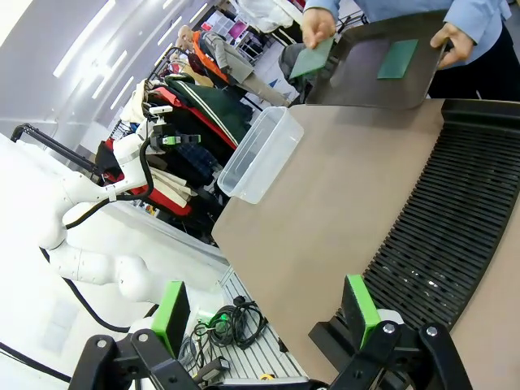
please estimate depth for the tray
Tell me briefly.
It's roughly 663 mm from the lens.
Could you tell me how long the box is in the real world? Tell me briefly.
It measures roughly 297 mm.
